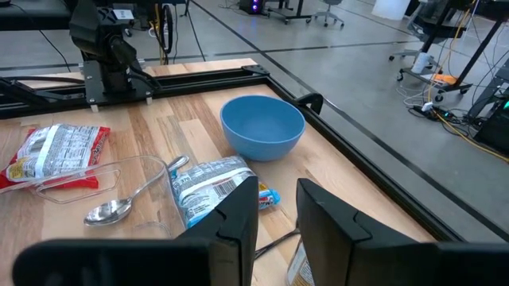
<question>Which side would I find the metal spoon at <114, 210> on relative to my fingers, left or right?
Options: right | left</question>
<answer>left</answer>
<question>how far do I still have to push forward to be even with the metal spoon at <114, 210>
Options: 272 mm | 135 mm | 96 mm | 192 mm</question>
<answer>192 mm</answer>
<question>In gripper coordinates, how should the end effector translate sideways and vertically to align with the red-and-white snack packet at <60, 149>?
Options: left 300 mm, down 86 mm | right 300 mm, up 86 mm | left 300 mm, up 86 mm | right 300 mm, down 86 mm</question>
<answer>left 300 mm, down 86 mm</answer>
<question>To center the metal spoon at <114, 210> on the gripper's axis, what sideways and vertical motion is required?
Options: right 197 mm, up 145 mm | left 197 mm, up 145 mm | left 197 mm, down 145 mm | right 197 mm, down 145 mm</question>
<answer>left 197 mm, down 145 mm</answer>
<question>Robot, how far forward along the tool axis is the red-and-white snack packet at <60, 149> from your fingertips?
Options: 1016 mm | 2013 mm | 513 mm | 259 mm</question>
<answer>259 mm</answer>
